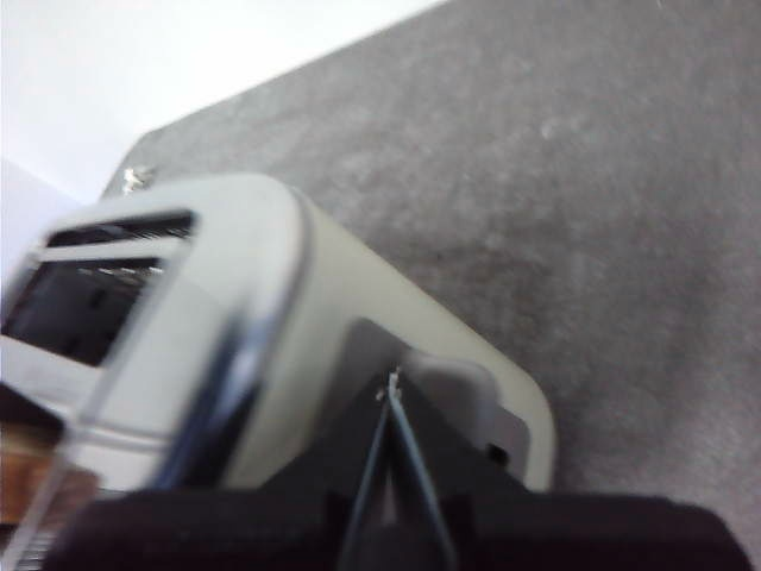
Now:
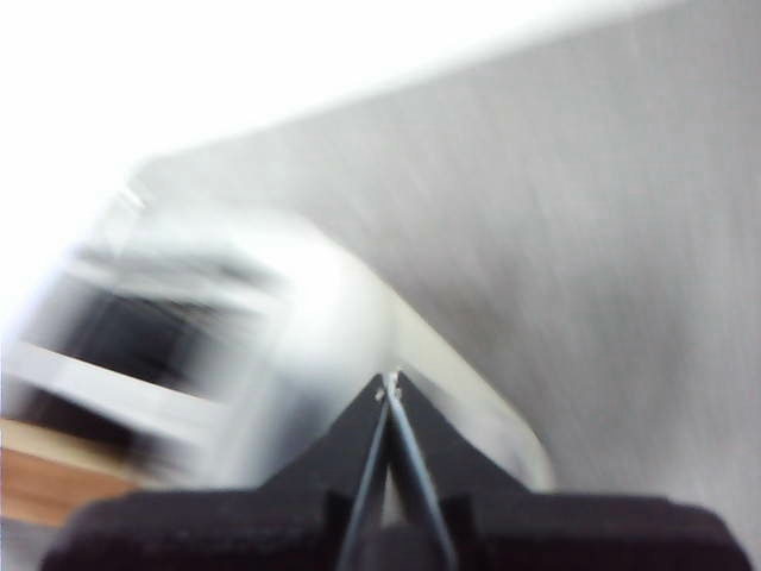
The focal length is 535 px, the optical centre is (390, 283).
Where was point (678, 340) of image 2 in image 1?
[707, 290]
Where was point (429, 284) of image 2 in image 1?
[428, 243]
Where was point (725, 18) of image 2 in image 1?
out of view
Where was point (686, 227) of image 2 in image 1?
[715, 160]
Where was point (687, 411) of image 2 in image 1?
[719, 370]
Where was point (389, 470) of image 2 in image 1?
on the gripper
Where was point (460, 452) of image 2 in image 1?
on the gripper
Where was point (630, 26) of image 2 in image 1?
out of view
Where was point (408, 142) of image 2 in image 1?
[403, 90]
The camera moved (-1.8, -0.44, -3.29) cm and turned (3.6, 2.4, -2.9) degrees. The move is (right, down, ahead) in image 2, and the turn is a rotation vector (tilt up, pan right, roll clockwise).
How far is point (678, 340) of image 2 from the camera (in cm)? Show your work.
Same point in image 1: (707, 290)
Lens distortion: small
Without the rotation = (707, 290) rotated by (-3.6, -2.4, 2.9) degrees = (677, 338)
Shift in y = 338 - 340 = -2 px, too small to triangulate
Depth ~ 28.1 cm
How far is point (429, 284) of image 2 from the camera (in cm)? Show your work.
Same point in image 1: (428, 243)
Lens distortion: small
Without the rotation = (428, 243) rotated by (-3.6, -2.4, 2.9) degrees = (407, 278)
Shift in x = 407 - 429 = -22 px
Pixels from centre = 407 - 390 = 17 px
Depth = (focal length * move right - pixels from centre * move ahead) / shift = (535 * (-1.8) - 17 * (-3.29)) / (-22) = (-963 - (-55.93)) / (-22) = -907.07 / (-22) = 41.2 cm
